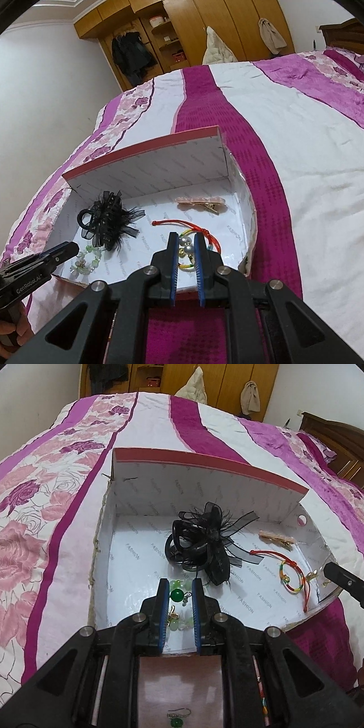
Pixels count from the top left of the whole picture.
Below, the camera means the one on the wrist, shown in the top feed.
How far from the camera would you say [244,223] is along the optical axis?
16.8 cm

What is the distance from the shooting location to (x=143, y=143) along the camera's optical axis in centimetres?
20.7

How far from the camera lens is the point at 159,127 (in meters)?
0.50

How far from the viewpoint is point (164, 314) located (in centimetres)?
12.3

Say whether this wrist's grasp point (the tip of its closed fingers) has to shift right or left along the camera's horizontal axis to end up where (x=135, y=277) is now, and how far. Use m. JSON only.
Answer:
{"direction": "left", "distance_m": 0.024}

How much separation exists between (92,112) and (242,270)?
258.6cm

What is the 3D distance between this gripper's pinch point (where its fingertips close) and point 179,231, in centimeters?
6.9

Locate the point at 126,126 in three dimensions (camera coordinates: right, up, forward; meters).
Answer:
(-0.237, 0.241, 0.683)

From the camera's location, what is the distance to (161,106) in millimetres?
749

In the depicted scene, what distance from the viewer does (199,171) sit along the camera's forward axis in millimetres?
232

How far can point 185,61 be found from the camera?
206.8 cm

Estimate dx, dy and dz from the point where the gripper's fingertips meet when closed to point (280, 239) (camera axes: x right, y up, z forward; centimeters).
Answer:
(9.3, -0.9, 1.4)

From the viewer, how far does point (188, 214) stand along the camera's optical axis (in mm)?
209

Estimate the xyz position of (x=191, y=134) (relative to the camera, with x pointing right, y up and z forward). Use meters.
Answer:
(0.011, 0.055, 0.191)

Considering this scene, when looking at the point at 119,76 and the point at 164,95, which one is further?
the point at 119,76

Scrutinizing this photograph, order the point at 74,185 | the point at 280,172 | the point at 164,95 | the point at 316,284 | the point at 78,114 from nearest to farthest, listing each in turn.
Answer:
the point at 316,284
the point at 280,172
the point at 74,185
the point at 164,95
the point at 78,114

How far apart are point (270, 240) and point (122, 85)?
3.45 metres

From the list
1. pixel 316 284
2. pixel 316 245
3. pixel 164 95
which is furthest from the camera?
pixel 164 95

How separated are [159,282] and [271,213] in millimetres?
146

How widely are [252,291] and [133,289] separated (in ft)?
0.17

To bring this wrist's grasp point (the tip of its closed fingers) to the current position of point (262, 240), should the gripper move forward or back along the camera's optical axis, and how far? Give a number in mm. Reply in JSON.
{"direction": "forward", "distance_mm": 22}

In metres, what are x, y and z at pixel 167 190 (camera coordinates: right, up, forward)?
(-0.023, -0.013, 0.261)

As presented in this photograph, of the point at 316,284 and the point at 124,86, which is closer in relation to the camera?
the point at 316,284

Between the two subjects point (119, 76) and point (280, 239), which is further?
point (119, 76)

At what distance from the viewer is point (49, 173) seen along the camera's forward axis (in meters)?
1.38

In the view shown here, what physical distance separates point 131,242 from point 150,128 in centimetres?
41.6

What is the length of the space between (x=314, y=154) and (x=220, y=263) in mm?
234
